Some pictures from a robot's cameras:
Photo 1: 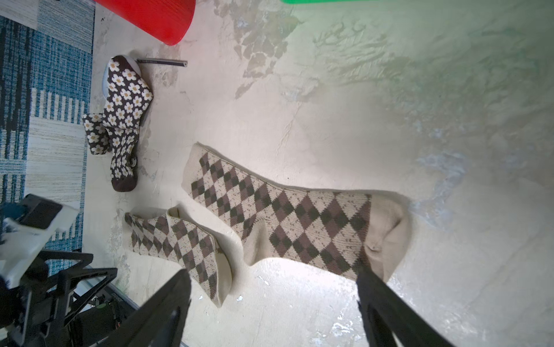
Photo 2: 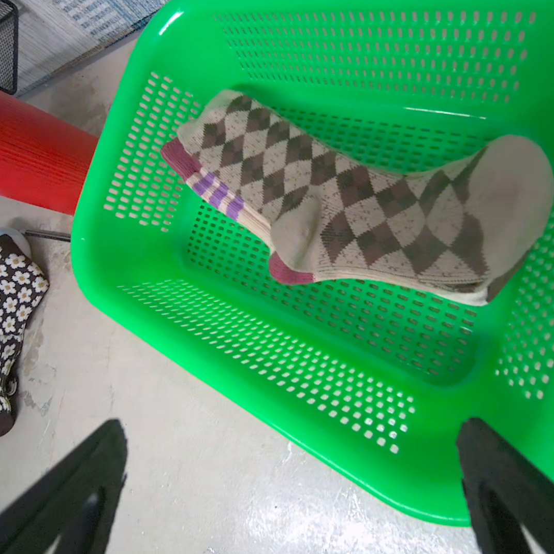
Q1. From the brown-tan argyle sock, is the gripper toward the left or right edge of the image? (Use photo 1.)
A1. right

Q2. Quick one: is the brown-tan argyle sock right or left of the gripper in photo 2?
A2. right

